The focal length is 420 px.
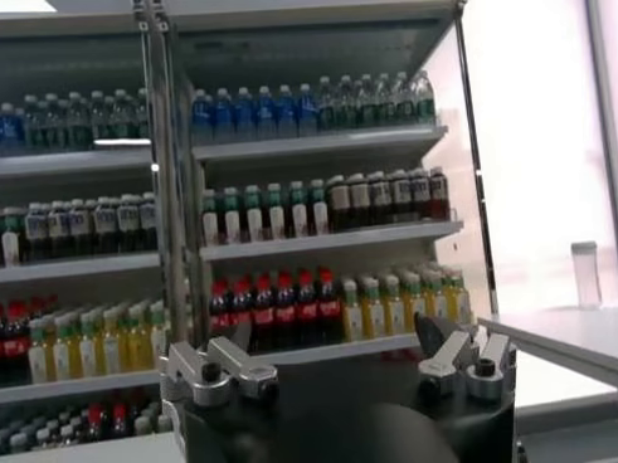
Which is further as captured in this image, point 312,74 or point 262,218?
point 312,74

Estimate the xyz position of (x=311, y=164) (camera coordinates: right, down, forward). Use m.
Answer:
(0.011, -0.266, 1.660)

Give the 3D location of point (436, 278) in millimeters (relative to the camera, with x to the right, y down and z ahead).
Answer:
(427, 158, 1382)

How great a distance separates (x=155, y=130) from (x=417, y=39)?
970mm

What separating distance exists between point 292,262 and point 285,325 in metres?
0.360

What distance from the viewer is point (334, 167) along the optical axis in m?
1.686

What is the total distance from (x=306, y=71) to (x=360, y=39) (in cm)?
27.6

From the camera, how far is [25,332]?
51.04 inches

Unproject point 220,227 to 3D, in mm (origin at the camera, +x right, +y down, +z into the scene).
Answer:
(-289, -14, 1387)

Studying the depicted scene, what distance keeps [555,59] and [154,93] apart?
1.916 metres

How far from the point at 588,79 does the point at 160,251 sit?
85.35 inches

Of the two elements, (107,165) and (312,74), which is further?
(312,74)

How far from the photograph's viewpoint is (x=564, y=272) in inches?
77.30

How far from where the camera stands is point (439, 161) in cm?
184.3

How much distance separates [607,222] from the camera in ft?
6.557

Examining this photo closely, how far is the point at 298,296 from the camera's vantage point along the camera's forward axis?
136.0 centimetres

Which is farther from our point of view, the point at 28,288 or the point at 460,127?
the point at 460,127

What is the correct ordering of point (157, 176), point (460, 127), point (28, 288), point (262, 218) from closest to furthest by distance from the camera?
point (157, 176) → point (262, 218) → point (28, 288) → point (460, 127)

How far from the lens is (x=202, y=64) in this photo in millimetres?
1593

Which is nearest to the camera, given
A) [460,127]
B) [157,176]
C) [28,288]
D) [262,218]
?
[157,176]

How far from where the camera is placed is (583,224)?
1.988 m

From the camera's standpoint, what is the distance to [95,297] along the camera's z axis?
1.604m

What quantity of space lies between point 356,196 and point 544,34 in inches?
58.08
